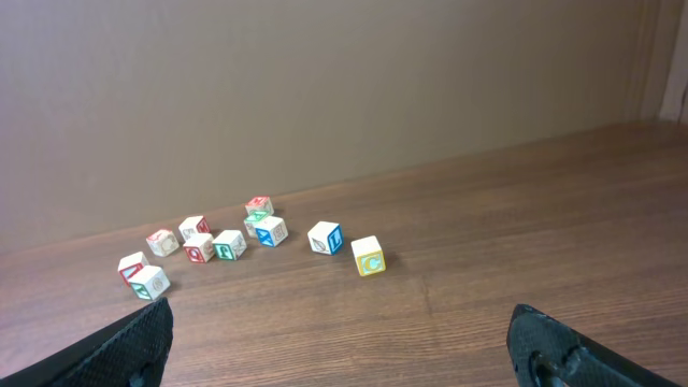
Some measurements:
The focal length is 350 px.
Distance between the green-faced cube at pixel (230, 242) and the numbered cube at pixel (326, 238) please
13.7 centimetres
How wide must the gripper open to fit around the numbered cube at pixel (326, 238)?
4.2 centimetres
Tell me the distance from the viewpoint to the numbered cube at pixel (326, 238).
42.9 centimetres
